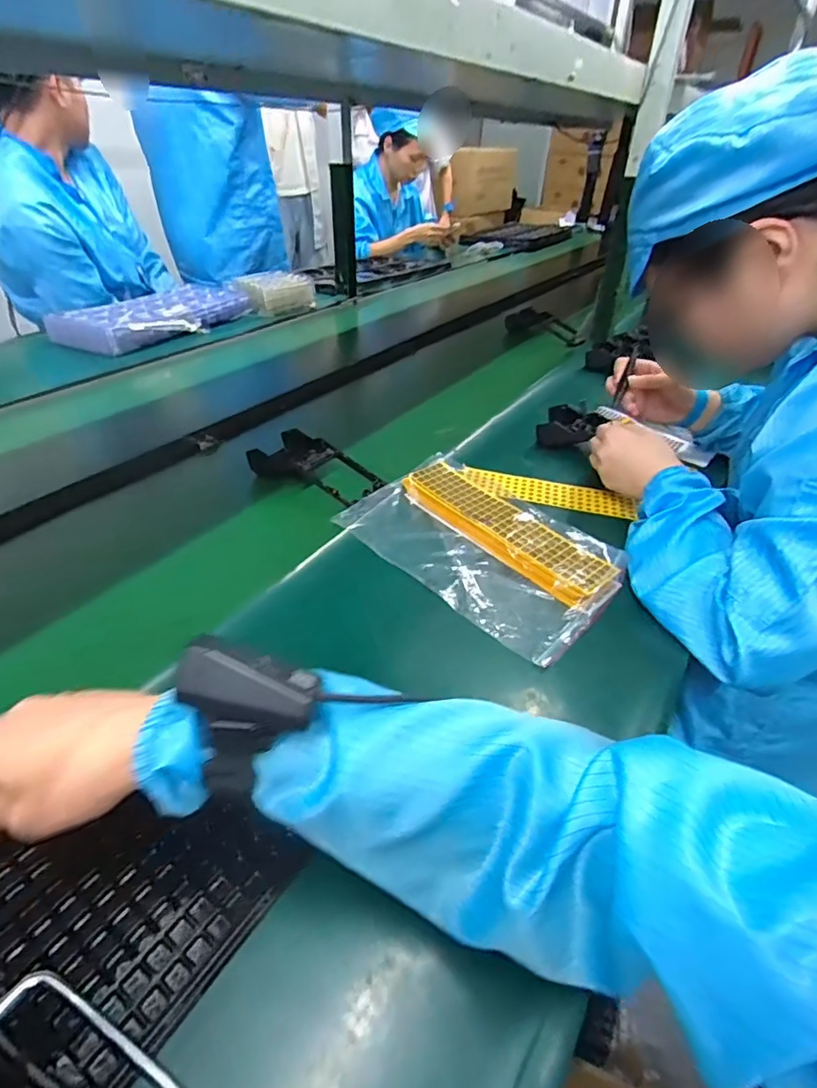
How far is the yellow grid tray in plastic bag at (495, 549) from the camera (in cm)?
58.3
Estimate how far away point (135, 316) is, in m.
1.141
